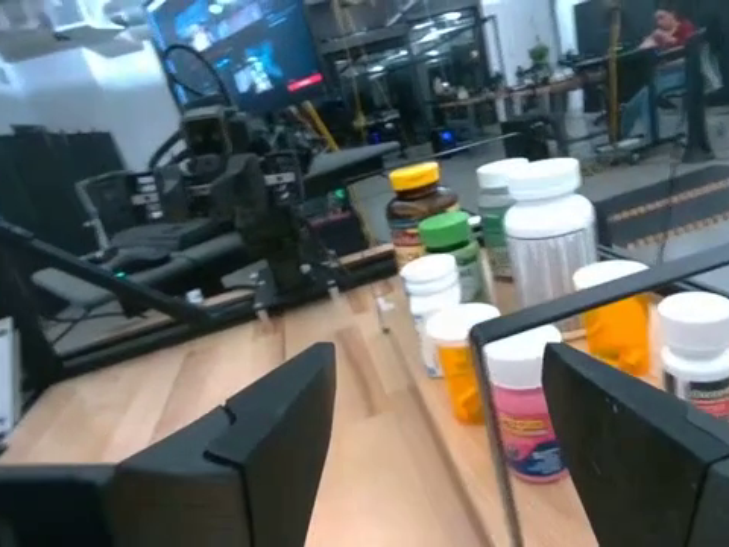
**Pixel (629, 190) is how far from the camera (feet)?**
11.3

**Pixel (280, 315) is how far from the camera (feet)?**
2.4

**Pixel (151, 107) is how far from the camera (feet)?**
14.0

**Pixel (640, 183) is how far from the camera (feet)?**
11.6

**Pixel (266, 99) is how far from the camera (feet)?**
4.0

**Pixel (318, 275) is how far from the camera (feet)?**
2.5

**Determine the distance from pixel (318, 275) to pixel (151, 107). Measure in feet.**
13.6

